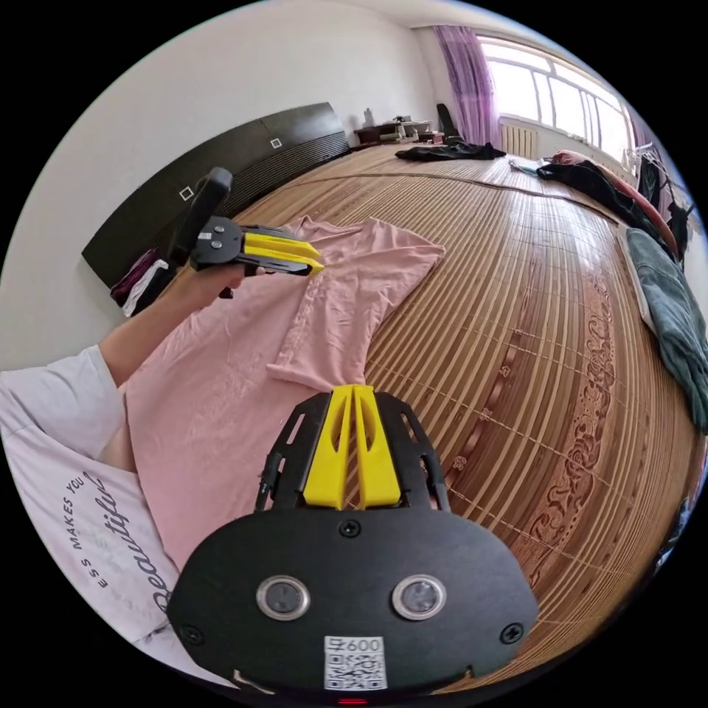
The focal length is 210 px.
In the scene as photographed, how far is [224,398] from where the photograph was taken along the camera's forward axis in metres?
0.27

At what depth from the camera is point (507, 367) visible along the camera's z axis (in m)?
0.17

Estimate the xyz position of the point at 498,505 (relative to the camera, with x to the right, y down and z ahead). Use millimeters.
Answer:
(115, 113, 119)

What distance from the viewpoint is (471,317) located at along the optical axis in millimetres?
211

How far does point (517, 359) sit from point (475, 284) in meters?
0.12

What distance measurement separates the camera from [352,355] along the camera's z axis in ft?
0.76

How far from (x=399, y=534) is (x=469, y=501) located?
0.14m

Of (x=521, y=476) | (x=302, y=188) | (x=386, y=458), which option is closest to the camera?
(x=386, y=458)

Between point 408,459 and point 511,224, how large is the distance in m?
0.44

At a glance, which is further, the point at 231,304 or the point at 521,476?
the point at 231,304

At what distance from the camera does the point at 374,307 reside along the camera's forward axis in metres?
0.25

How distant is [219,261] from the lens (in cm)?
17.9

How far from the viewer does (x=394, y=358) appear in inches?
8.68

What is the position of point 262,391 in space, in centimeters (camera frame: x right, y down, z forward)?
(-12.0, 3.5, 25.6)

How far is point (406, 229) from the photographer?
0.31 m

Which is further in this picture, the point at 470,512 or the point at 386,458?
the point at 470,512

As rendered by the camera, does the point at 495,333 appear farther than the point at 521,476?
Yes

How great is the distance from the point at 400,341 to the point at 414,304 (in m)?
0.06

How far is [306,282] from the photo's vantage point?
12.69 inches

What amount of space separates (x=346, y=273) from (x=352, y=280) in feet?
0.07

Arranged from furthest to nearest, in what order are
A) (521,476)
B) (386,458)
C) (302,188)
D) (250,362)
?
(302,188)
(250,362)
(521,476)
(386,458)

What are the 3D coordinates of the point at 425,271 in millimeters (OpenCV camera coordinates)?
(96, -126, 258)

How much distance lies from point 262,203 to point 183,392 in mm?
940
